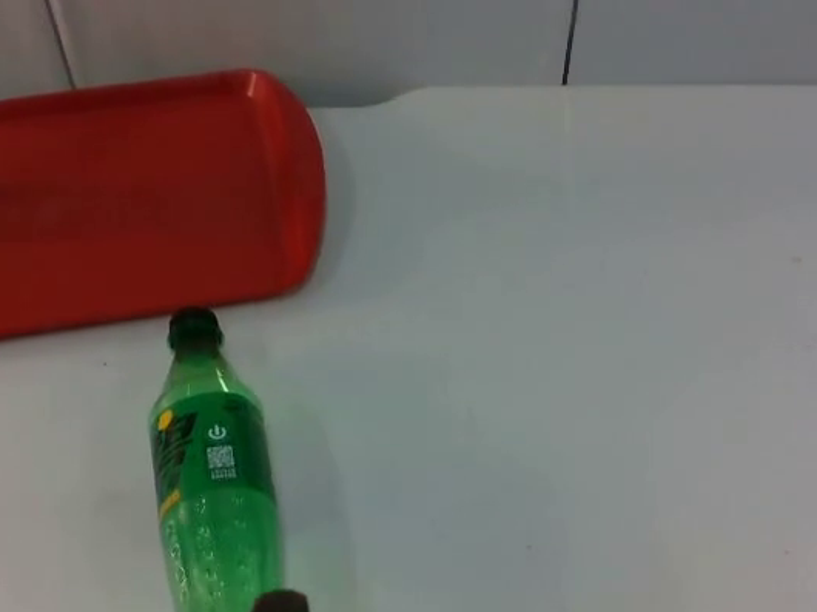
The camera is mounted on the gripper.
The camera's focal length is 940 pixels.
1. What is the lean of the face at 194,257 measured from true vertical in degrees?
89
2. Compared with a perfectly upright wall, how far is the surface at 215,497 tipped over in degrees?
85
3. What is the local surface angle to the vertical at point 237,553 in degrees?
68
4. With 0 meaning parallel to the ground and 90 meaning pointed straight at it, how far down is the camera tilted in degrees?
45
